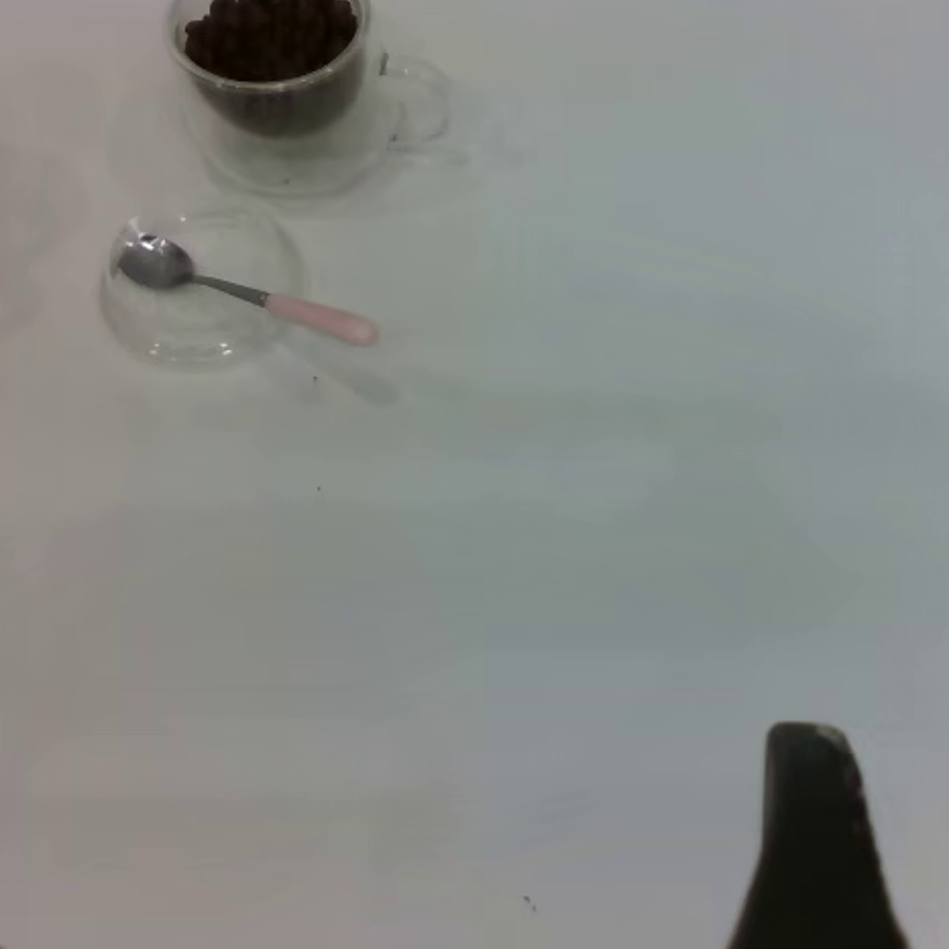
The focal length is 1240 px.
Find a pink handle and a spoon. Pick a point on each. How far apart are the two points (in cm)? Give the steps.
Pink handle: pixel (314, 316), depth ≈ 55.5 cm
Spoon: pixel (155, 261), depth ≈ 56.3 cm
Offset in the image plane ≈ 7.7 cm
Depth offset = 56.3 - 55.5 = 0.8 cm
Total distance = √(offset in the image plane² + depth offset²) = √(7.7² + 0.8²) = 7.7 cm
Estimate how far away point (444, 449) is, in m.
0.527
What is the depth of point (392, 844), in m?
0.448
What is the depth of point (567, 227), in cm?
58.7
